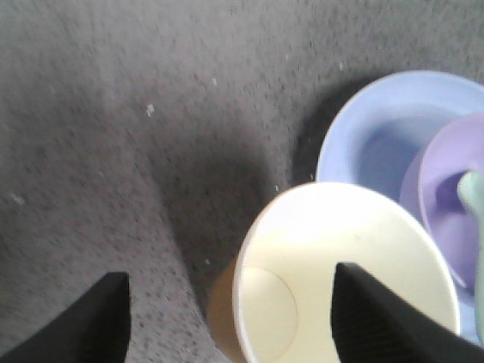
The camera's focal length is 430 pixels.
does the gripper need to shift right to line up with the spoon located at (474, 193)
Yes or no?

yes

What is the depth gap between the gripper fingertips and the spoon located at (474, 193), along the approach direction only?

I'd say 18.8 centimetres.

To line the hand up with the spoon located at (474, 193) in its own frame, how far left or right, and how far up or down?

It's 18.1 centimetres right and 4.6 centimetres down in the gripper's frame.

